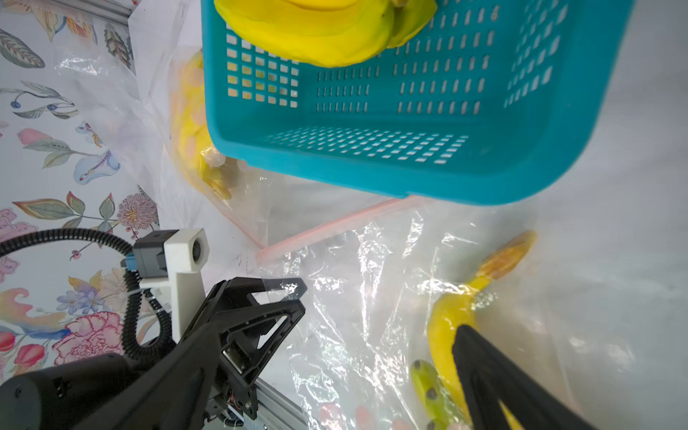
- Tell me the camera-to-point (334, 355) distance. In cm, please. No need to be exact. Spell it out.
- Thirty-two centimetres
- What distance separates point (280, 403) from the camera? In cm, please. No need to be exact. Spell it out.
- Forty-two centimetres
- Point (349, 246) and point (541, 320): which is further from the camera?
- Point (349, 246)
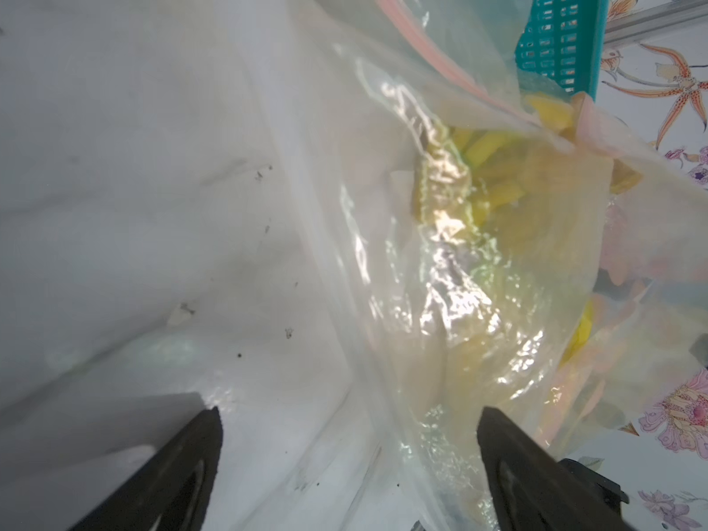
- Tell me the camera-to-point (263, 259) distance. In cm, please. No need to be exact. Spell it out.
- Eleven centimetres
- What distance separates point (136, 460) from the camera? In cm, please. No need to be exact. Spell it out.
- Eight centimetres
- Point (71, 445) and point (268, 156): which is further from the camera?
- Point (268, 156)
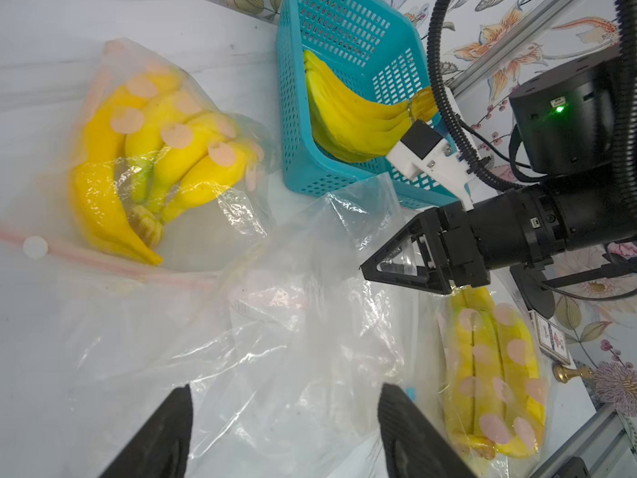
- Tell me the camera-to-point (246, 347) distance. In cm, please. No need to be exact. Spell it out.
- Thirty centimetres
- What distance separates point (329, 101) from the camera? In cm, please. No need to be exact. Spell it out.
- Thirty-five centimetres
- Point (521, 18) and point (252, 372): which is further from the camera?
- Point (521, 18)
